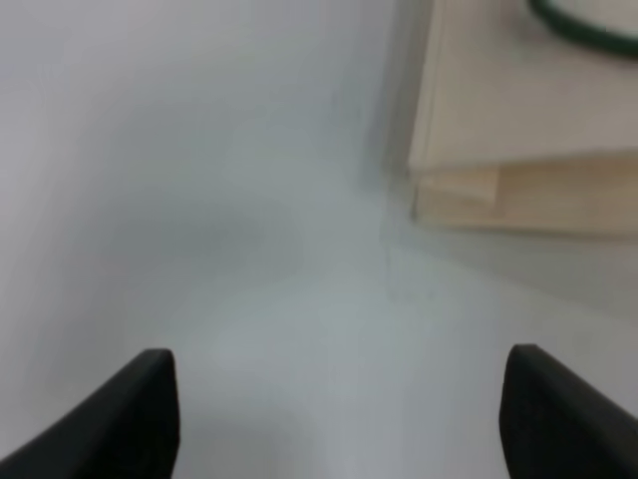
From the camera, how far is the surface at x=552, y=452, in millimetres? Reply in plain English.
The distance between the lens and the surface at x=552, y=452 is 101 millimetres.
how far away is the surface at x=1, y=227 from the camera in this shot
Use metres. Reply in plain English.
The surface at x=1, y=227 appears at a camera distance of 0.412 metres.
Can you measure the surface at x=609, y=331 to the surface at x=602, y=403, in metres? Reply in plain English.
In the real scene, the surface at x=609, y=331 and the surface at x=602, y=403 are separated by 0.324 metres, point to point.
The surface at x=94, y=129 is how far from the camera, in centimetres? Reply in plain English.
The camera sees the surface at x=94, y=129 at a depth of 45.6 centimetres.
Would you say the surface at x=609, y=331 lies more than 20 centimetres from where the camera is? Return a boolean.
true
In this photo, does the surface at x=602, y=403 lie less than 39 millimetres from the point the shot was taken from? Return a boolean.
false
